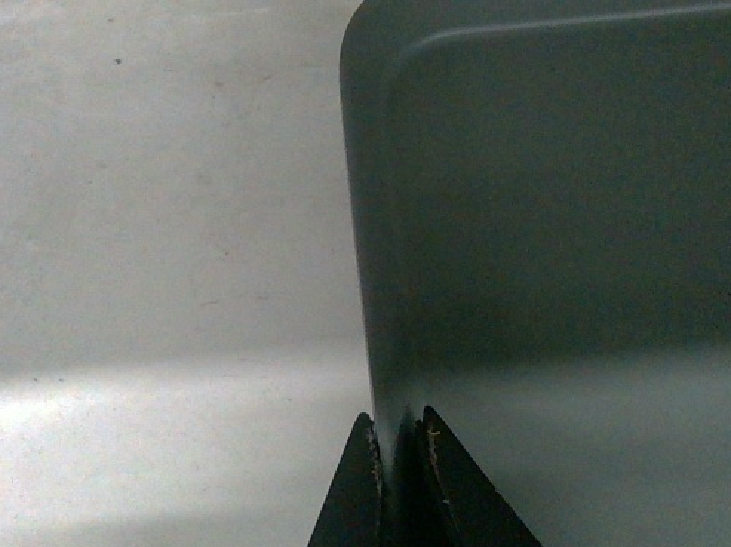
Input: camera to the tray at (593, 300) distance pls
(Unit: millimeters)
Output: 116
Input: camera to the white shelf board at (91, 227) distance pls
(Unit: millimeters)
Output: 224
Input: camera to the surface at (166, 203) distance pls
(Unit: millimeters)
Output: 231
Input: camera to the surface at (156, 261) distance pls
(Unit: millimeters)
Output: 216
